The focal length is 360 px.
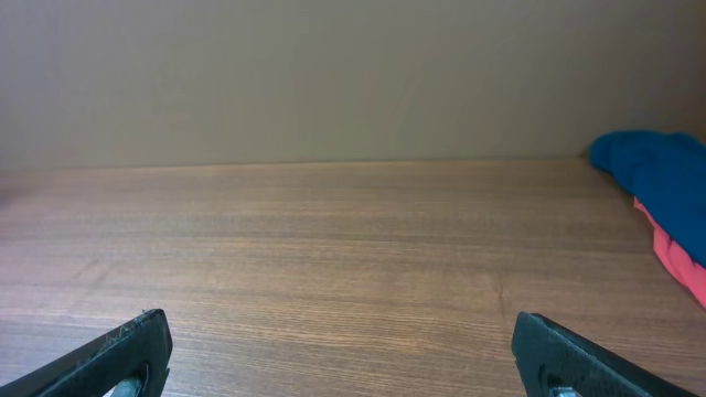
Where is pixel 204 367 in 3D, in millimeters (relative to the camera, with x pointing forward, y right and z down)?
(298, -122, 143)

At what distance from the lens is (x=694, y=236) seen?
1.147 feet

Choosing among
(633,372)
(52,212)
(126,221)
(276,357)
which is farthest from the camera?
(52,212)

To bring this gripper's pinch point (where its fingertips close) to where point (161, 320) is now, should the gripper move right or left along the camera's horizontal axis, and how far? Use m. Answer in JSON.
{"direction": "left", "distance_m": 0.048}

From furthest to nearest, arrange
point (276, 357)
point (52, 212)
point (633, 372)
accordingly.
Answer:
point (52, 212)
point (276, 357)
point (633, 372)

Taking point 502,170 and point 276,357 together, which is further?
point 502,170

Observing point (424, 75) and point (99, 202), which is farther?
point (99, 202)

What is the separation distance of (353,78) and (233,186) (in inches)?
10.41

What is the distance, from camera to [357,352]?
298 mm

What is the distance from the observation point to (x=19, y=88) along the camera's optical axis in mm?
662

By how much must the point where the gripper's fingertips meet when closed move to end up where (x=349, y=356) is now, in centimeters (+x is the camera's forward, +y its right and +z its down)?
(20.1, 0.0, 9.7)

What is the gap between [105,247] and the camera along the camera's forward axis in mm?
474

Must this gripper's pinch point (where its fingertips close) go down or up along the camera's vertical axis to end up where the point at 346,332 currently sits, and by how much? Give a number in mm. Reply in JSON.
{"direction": "down", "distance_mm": 85}

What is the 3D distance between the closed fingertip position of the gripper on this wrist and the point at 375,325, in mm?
241

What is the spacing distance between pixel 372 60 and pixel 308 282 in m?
0.348

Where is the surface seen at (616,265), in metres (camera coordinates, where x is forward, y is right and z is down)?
(0.356, 0.268, 0.068)

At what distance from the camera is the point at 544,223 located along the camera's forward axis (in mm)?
427

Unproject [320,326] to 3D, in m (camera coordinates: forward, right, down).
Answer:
(0.325, -0.027, 0.118)

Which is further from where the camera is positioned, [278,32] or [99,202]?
[99,202]

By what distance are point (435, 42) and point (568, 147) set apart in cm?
27.2

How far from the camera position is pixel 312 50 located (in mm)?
546

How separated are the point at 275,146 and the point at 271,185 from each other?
0.314 feet

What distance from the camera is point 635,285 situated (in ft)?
1.086

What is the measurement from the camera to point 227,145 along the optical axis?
659mm

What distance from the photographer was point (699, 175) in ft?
1.313

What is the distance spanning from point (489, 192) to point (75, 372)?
50.3cm

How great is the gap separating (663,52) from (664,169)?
17.4cm
